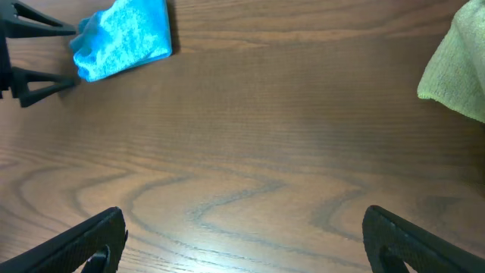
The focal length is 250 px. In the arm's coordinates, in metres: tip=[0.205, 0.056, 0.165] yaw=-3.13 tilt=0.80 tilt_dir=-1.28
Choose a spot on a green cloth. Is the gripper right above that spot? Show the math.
Green cloth: at (452, 83)
Spot straight below the gripper: (287, 222)
Gap right in the image ~ 0.169 m
Gap up in the image ~ 0.130 m
Image right, in the arm's axes = (cos(yaw), sin(yaw)) = (cos(-3.13), sin(-3.13)) = (-1.000, -0.012)
Image up, in the arm's axes = (-sin(yaw), cos(yaw)) = (0.012, -1.000)
Move = gap right * image right + gap up * image up = 0.169 * (-1.000, -0.012) + 0.130 * (0.012, -1.000) = (-0.167, -0.132) m
Goal = tip + move = (0.205, 0.056) + (-0.167, -0.132) = (0.038, -0.076) m
Length of the move = sqrt((-0.167)**2 + (-0.132)**2) = 0.213 m
Lined up (within 0.02 m)? 0.213 >= 0.02, so no
